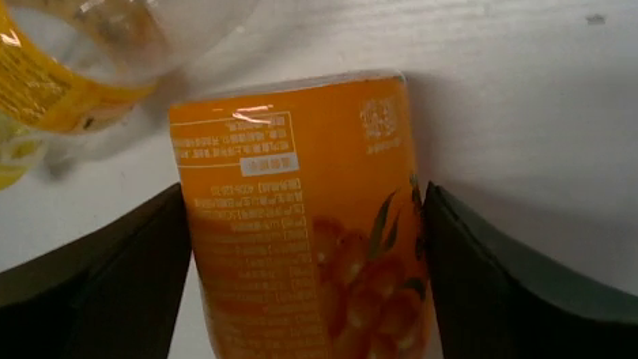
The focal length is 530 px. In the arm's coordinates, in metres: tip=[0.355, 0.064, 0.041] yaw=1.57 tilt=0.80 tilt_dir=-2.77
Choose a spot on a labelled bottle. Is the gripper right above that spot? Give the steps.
Labelled bottle: at (301, 192)
Spot straight below the gripper: (311, 197)
Gap right in the image ≈ 0.010 m
Gap up in the image ≈ 0.010 m
Image right, in the arm's axes = (cos(yaw), sin(yaw)) = (cos(1.57), sin(1.57)) = (0.001, 1.000)
Image up, in the arm's axes = (-sin(yaw), cos(yaw)) = (-1.000, 0.001)
Move = gap right * image right + gap up * image up = 0.010 * (0.001, 1.000) + 0.010 * (-1.000, 0.001) = (-0.010, 0.010) m
Target = tip + move = (0.355, 0.064) + (-0.010, 0.010) = (0.345, 0.074) m
Length of the move = sqrt((-0.010)^2 + 0.010^2) = 0.014 m
Lined up (within 0.02 m)? 0.014 < 0.02, so yes
